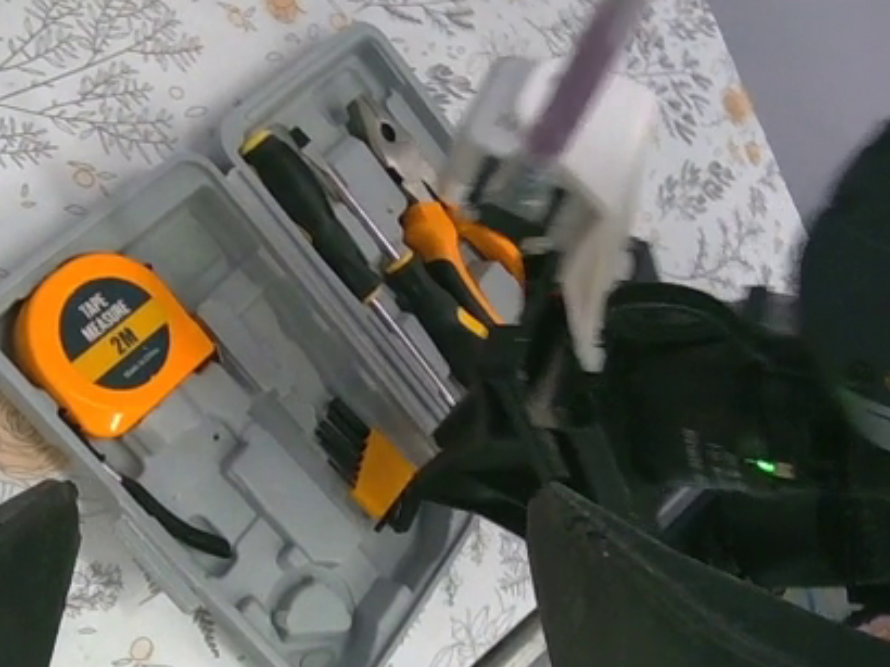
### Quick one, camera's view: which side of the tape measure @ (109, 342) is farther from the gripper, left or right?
left

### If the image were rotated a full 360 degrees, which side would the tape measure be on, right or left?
left

